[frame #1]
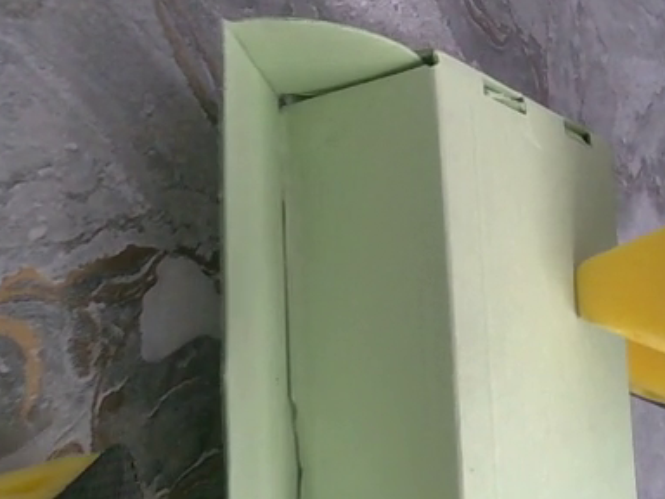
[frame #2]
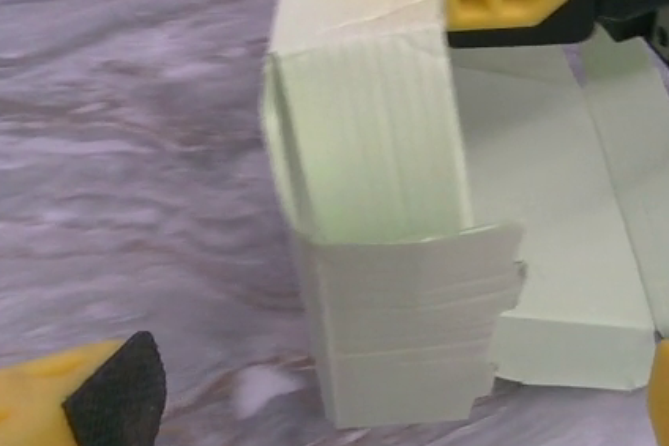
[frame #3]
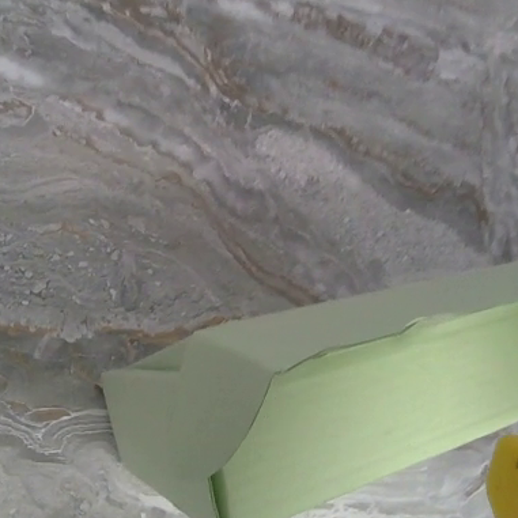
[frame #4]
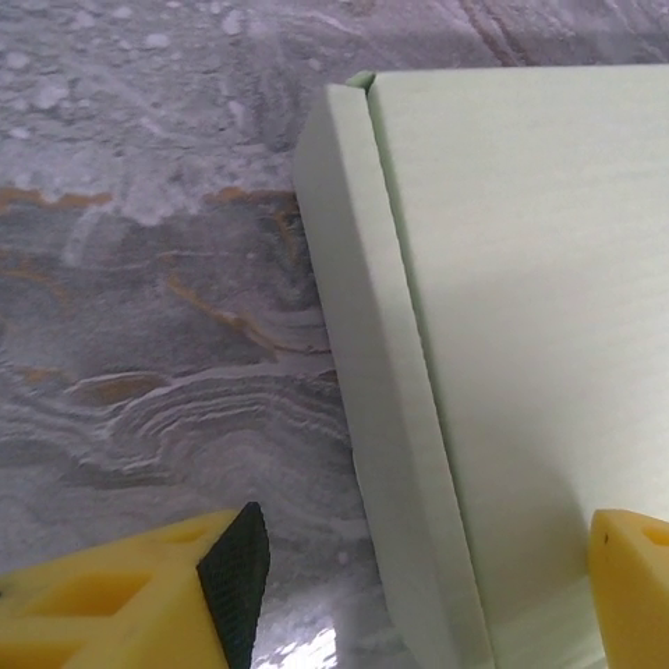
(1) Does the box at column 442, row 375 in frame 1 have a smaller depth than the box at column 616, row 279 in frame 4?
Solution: No.
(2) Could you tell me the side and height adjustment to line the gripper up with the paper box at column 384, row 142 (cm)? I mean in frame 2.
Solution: left 0.3 / up 2.0
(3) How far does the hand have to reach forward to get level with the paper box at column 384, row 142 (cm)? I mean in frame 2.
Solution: 4.0
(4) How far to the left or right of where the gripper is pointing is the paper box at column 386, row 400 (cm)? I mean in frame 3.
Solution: right 4.9
